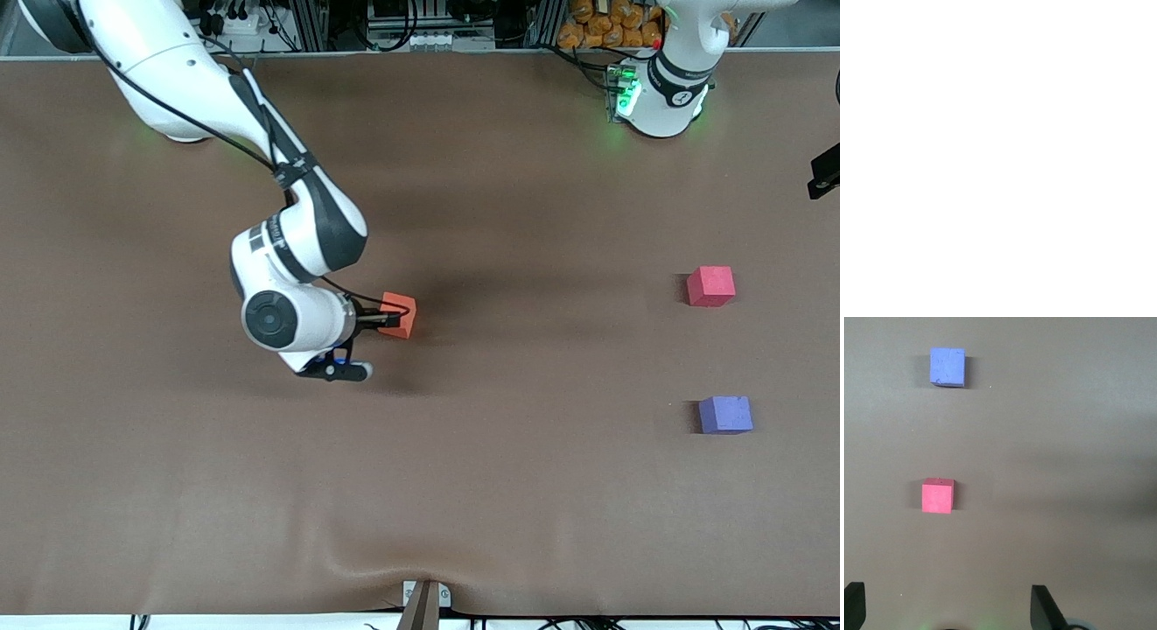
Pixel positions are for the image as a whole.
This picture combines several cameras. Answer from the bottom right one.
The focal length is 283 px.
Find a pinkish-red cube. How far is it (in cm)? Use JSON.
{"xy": [938, 496], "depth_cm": 57.2}
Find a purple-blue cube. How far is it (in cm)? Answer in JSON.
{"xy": [949, 367], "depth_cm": 50.6}
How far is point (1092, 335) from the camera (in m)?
0.54
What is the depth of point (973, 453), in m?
0.61
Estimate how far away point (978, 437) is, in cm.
59.7
